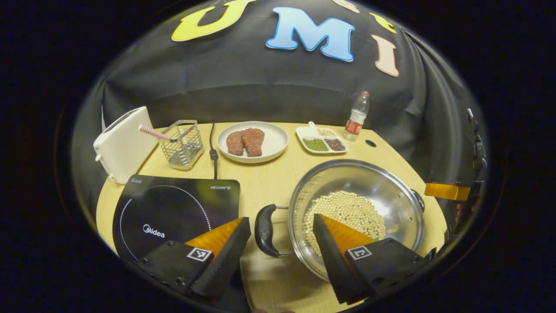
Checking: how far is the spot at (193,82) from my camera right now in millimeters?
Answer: 404 mm.
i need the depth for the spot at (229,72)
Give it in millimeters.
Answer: 413 mm.
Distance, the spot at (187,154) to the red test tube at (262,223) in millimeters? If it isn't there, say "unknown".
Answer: unknown
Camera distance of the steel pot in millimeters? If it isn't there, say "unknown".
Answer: 278 mm.
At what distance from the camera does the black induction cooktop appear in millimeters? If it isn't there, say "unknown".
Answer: 177 mm.
